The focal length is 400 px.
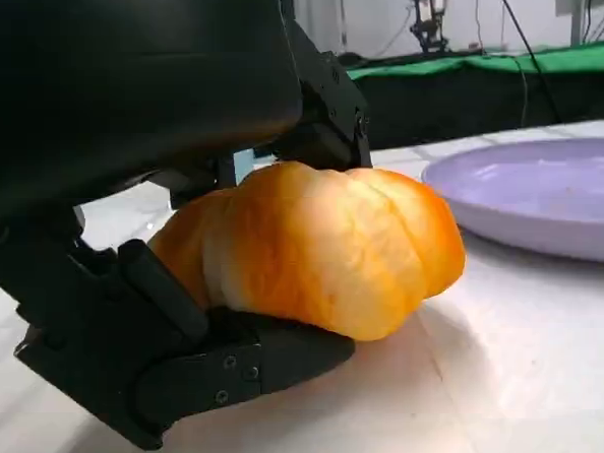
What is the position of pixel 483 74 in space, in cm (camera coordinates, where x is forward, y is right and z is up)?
(74.2, 34.0, 28.6)

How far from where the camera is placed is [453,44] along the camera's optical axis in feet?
5.99

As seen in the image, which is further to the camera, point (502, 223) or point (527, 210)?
point (527, 210)

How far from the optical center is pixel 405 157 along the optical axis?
46.3 cm

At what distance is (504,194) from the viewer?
0.27 metres

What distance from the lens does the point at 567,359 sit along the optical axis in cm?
13.1

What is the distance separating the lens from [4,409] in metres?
0.15

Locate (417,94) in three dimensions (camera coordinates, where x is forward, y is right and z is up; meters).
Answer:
(0.773, 0.223, 0.256)

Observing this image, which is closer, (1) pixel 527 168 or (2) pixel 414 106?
(1) pixel 527 168

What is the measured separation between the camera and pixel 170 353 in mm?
84

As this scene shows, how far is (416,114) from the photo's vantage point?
30.87 inches

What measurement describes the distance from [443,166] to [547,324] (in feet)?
0.52

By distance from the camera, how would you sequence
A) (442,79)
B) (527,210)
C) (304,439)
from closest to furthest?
(304,439) < (527,210) < (442,79)

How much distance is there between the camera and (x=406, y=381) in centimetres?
13.3

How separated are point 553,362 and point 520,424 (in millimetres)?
32

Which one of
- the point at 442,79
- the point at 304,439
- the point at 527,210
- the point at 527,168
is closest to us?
the point at 304,439

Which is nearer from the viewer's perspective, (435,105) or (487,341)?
(487,341)

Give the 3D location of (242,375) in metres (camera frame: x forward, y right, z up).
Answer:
(0.091, -0.014, -0.034)

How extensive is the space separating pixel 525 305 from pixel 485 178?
0.15 meters

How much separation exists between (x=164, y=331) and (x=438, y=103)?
0.79 metres

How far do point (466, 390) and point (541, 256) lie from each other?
0.356 feet

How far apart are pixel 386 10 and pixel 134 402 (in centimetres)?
206.3

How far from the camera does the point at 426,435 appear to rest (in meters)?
0.11
